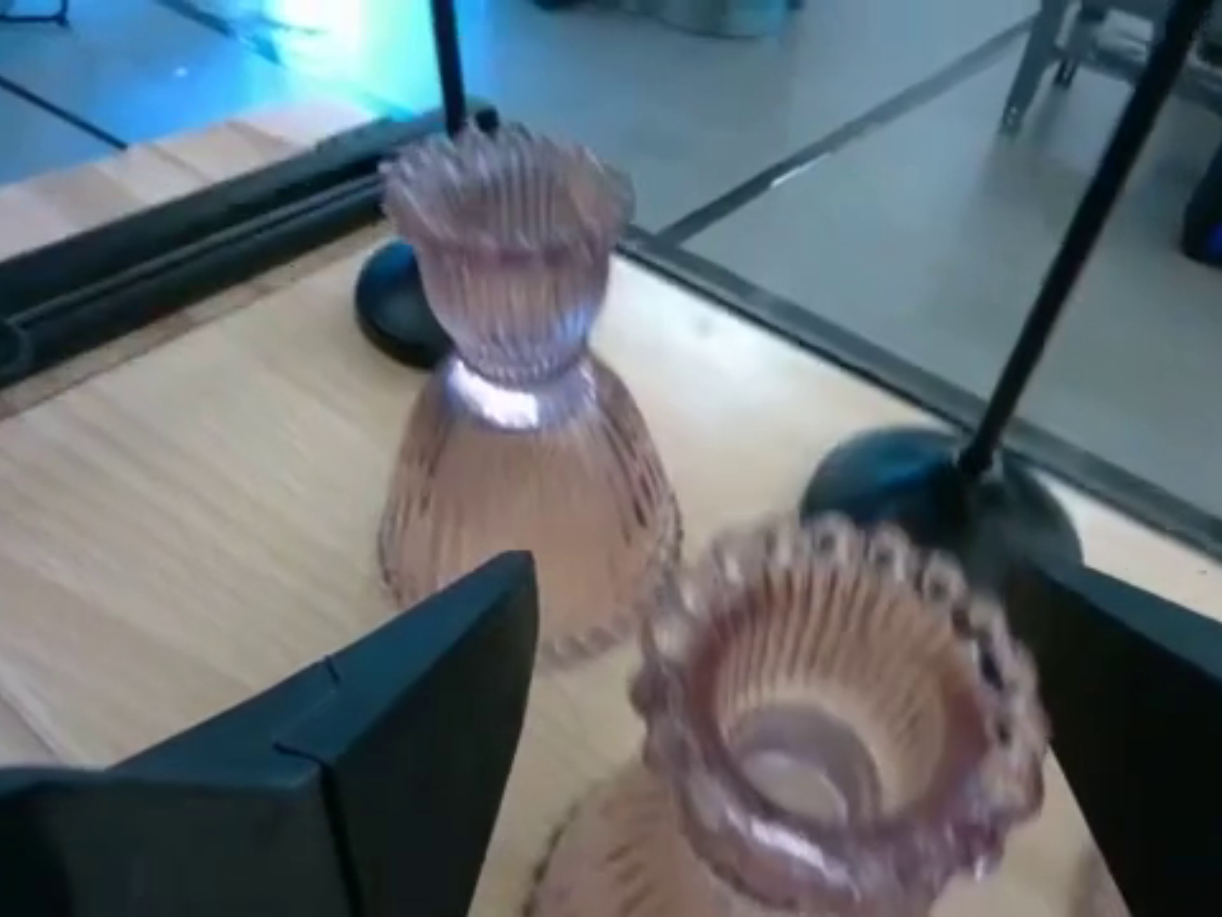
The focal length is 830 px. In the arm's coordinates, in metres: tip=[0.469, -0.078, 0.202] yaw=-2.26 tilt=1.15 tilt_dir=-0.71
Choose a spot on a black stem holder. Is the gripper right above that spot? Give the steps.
Black stem holder: at (925, 482)
Spot straight below the gripper: (755, 810)
Offset right in the image ≈ 0.041 m
Offset up in the image ≈ 0.069 m
Image right, in the arm's axes = (cos(yaw), sin(yaw)) = (cos(-2.26), sin(-2.26)) = (-0.636, -0.772)
Image up, in the arm's axes = (-sin(yaw), cos(yaw)) = (0.772, -0.636)
Move = offset right * image right + offset up * image up = 0.041 * (-0.636, -0.772) + 0.069 * (0.772, -0.636) = (0.027, -0.076) m
Target = tip + move = (0.469, -0.078) + (0.027, -0.076) = (0.496, -0.154) m
Distance to move = sqrt(0.027^2 + (-0.076)^2) = 0.081 m
Lined up (within 0.02 m)? 0.081 >= 0.02, so no
